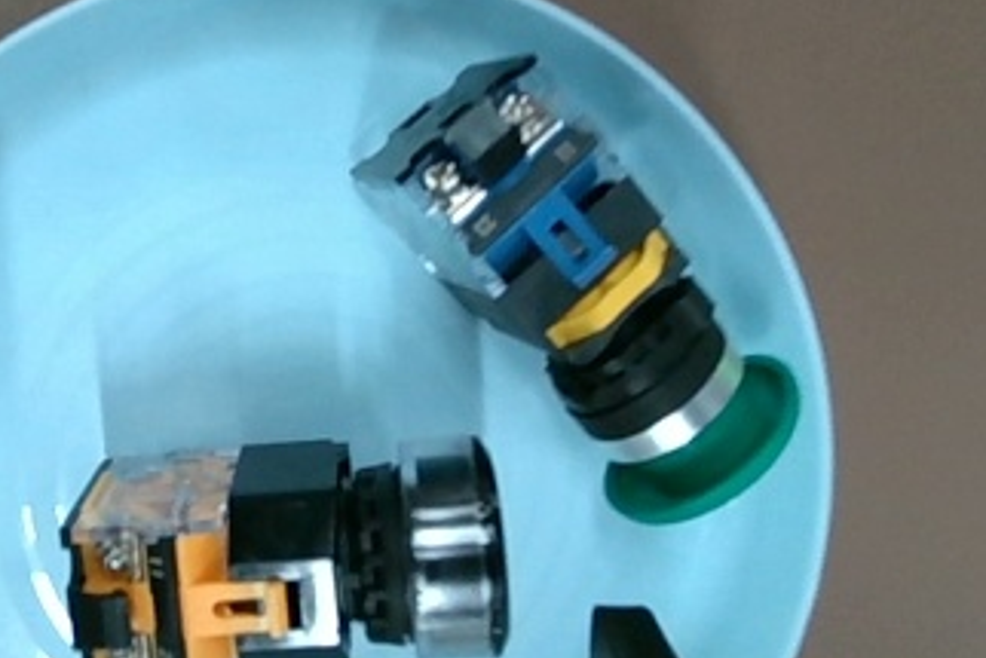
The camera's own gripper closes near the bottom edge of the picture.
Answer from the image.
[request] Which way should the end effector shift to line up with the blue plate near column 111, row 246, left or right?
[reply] left
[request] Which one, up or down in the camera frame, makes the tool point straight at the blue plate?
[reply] up
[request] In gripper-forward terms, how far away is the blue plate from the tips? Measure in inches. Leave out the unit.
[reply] 1.8
